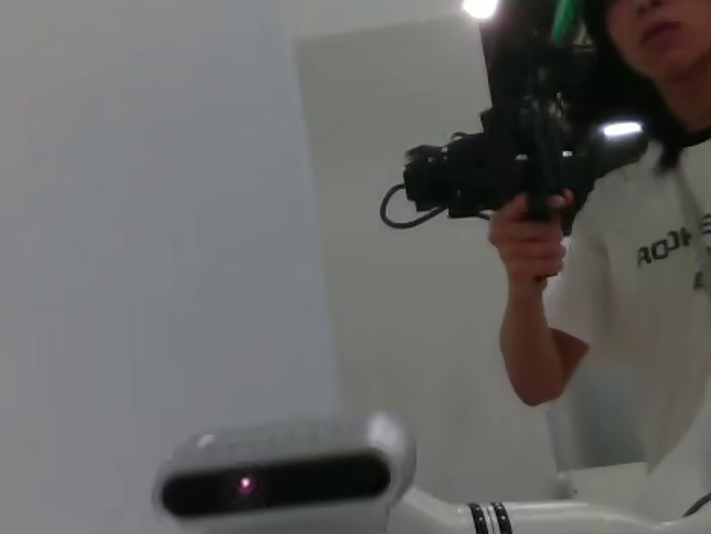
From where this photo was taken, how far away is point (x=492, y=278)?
70.1 inches.
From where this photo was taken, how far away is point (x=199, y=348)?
34.4 inches.
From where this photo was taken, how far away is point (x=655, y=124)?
43.9 inches.
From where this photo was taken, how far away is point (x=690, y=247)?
43.0 inches.
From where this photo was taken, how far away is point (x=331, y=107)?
76.9 inches.
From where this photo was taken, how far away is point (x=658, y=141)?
43.8 inches.
